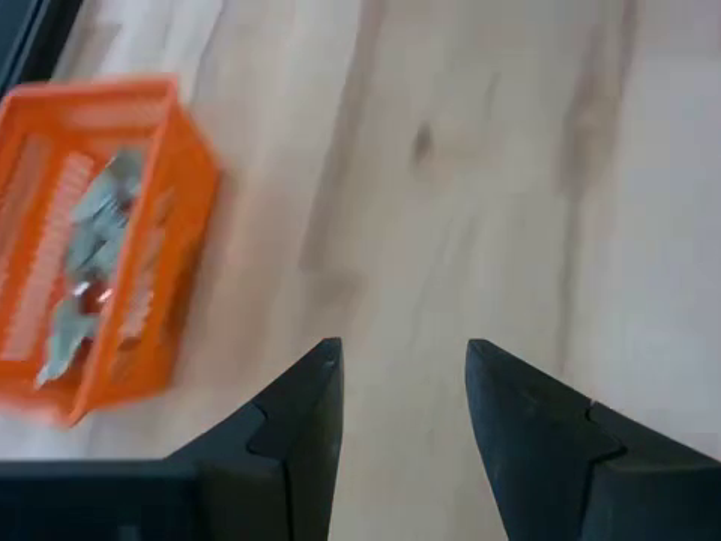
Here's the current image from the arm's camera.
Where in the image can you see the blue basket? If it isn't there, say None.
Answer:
None
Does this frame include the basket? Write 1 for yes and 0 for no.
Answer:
1
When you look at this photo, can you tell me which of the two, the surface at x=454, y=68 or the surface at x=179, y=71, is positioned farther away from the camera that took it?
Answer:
The surface at x=179, y=71.
